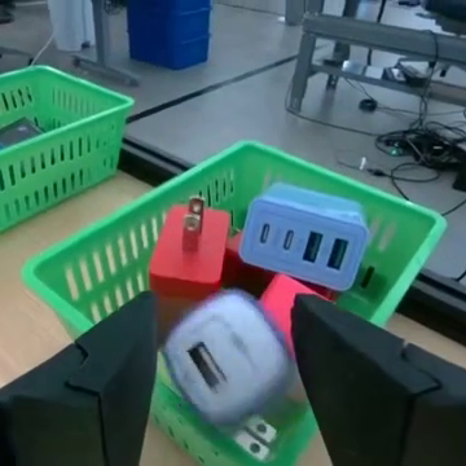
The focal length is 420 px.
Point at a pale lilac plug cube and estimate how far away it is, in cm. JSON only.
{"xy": [219, 352], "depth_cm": 12.3}
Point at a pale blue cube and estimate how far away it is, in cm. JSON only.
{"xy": [304, 240], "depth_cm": 16.4}
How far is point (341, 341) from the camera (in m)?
0.078
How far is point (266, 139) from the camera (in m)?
2.254
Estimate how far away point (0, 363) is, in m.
0.198
